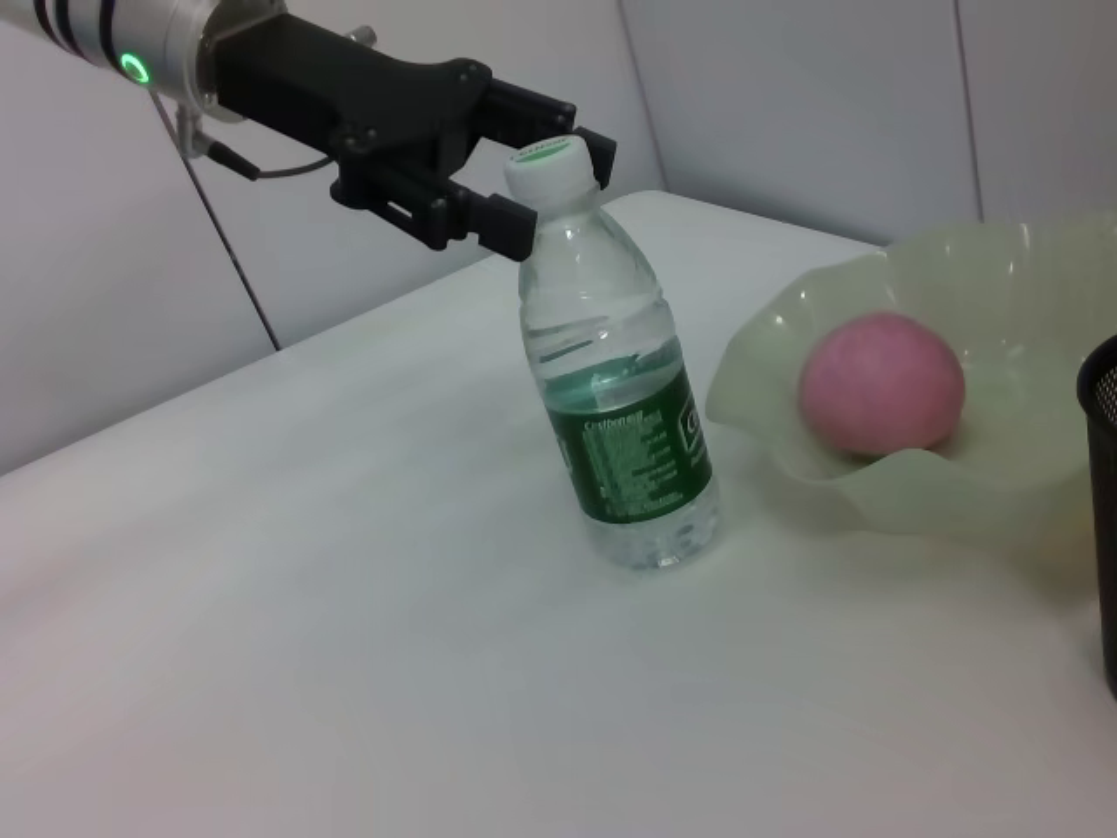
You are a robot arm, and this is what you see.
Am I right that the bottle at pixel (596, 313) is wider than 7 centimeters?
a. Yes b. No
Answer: b. No
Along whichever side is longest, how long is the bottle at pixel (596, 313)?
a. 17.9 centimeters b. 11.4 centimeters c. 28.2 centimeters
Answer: a. 17.9 centimeters
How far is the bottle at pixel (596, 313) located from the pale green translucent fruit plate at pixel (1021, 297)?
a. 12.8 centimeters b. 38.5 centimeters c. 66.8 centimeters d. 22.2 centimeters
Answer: d. 22.2 centimeters
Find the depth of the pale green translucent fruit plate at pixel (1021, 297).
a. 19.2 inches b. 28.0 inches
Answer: a. 19.2 inches
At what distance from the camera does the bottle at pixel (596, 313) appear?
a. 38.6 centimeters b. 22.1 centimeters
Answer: a. 38.6 centimeters
